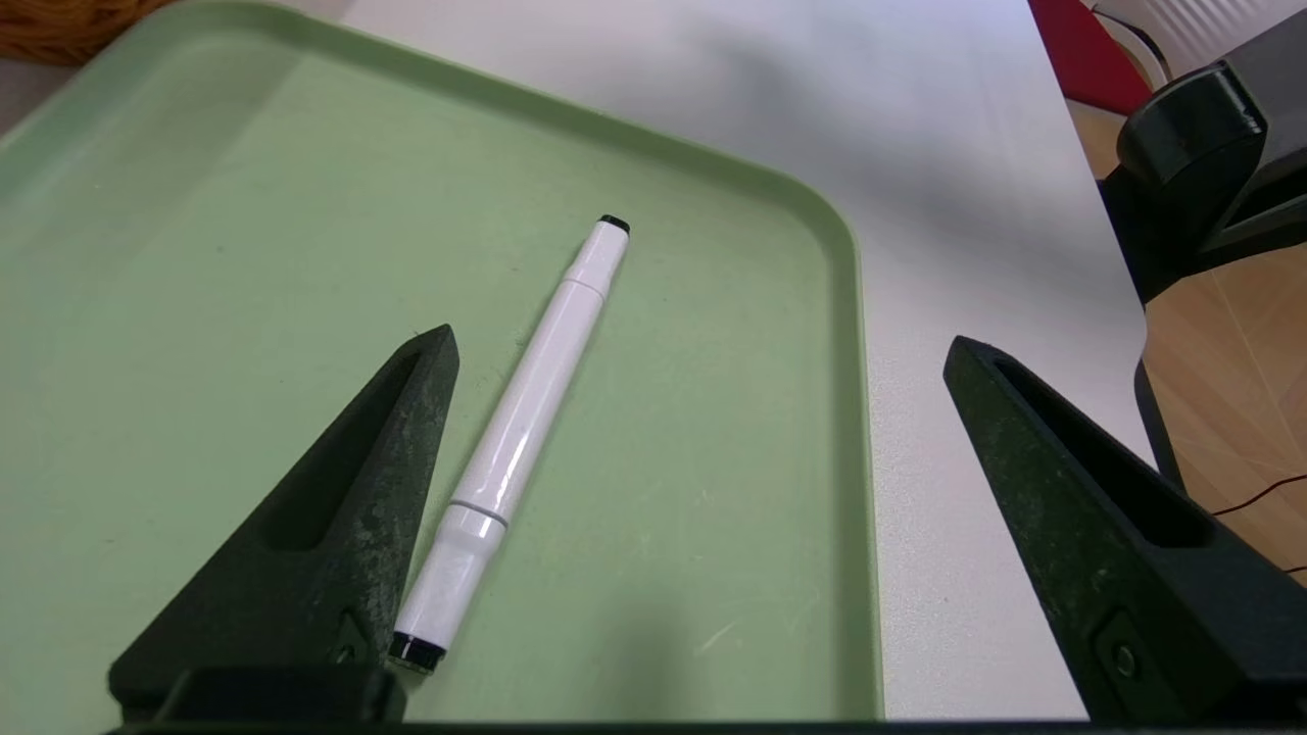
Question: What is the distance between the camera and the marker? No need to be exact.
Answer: around 7 in

